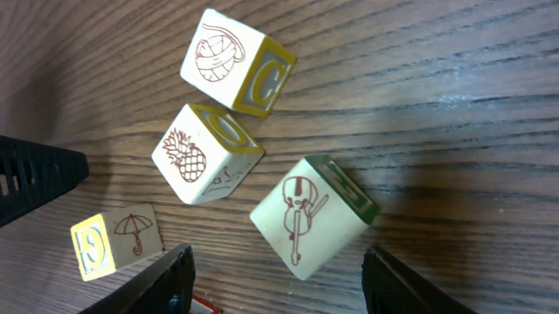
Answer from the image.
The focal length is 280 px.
To pick up the violin block seen at 317,210, how wide is it across, in centimeters? Answer: 3.8 cm wide.
In the actual world, the violin block seen at 317,210 is how far from the pineapple block seen at 206,155, in centimeters? Answer: I get 4.7 cm.
What distance separates the pineapple block seen at 206,155 from the camera, in centimeters? Answer: 10.9 cm or so.
